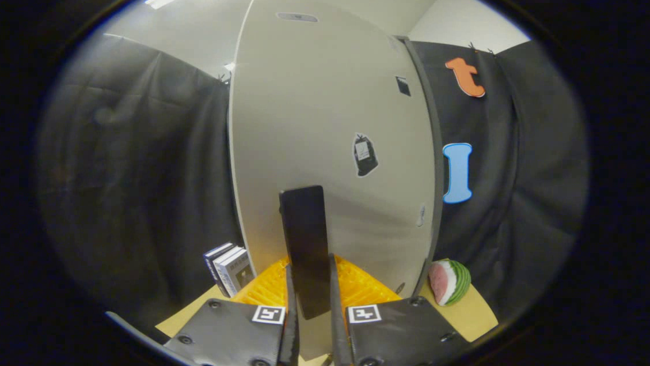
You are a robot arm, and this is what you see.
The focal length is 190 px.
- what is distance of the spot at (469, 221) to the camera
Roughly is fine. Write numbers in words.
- Seventy-one centimetres
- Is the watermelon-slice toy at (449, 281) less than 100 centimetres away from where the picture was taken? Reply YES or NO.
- YES
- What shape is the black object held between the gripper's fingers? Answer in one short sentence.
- It is a long, flat rectangle.
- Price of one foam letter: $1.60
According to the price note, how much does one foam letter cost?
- $1.60 per letter
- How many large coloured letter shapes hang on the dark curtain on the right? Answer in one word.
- Two
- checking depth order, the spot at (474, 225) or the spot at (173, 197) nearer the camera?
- The spot at (173, 197)
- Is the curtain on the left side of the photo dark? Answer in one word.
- Yes
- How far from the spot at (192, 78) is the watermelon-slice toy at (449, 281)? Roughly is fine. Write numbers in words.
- One hundred fifty-four centimetres
